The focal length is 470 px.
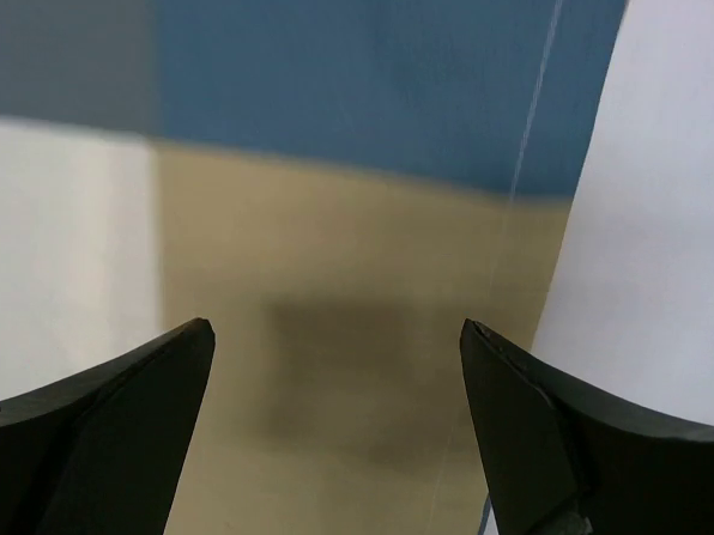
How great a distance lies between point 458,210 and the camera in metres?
0.171

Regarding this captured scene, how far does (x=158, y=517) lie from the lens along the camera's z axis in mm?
109

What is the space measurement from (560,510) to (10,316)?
220 millimetres

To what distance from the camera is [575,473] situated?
75 millimetres

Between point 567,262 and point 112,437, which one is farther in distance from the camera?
point 567,262

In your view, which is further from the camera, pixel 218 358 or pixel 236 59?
pixel 218 358

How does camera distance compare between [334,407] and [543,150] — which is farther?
[334,407]

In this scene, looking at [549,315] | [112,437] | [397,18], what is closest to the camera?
[112,437]

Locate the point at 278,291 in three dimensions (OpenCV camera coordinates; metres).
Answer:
(-0.031, 0.010, 0.186)

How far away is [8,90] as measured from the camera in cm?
17.4

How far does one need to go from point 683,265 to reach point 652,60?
0.072m

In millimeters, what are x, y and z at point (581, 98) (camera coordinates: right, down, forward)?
(75, -56, 157)

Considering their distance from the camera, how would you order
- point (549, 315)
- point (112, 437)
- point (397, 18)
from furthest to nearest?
point (549, 315) → point (397, 18) → point (112, 437)

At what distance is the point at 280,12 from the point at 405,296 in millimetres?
109

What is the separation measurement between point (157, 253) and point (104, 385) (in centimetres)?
10.4

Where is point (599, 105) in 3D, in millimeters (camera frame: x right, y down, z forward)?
(81, -54, 157)

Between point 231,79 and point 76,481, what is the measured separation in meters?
0.136

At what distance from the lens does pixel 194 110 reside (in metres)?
0.170

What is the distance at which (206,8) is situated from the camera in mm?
160

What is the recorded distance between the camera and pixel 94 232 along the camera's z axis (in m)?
0.185

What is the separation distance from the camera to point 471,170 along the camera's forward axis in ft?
0.546

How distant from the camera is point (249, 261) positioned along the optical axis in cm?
18.3

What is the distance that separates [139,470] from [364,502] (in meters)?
0.135
